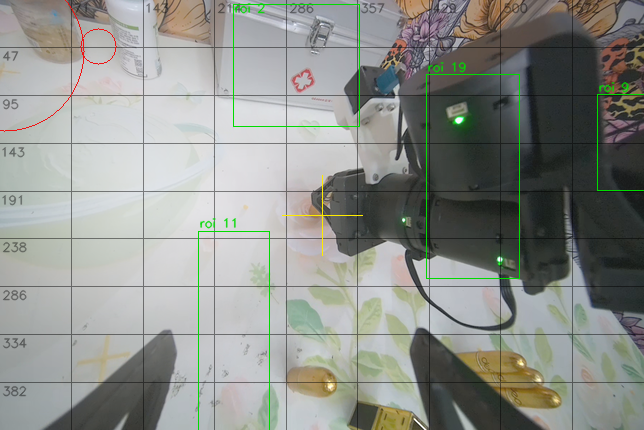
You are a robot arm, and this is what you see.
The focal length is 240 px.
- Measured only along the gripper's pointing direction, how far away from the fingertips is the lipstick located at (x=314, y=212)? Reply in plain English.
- Close to 22.4 cm.
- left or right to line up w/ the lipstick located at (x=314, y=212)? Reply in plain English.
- Right!
